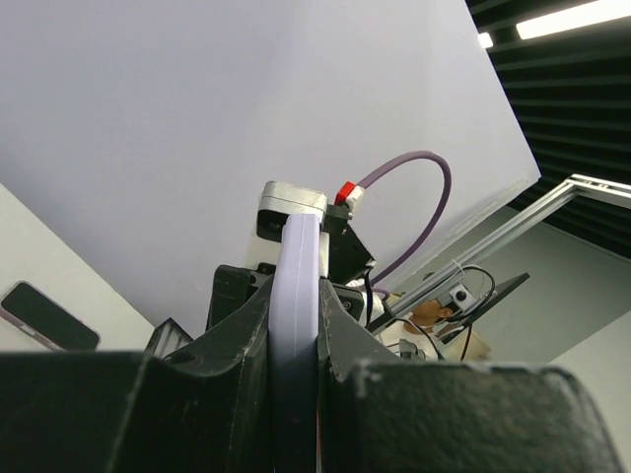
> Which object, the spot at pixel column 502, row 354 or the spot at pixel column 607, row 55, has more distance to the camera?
the spot at pixel column 502, row 354
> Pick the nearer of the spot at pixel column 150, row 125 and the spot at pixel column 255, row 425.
the spot at pixel column 255, row 425
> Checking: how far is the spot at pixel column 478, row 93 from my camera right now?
about 2.8 ft
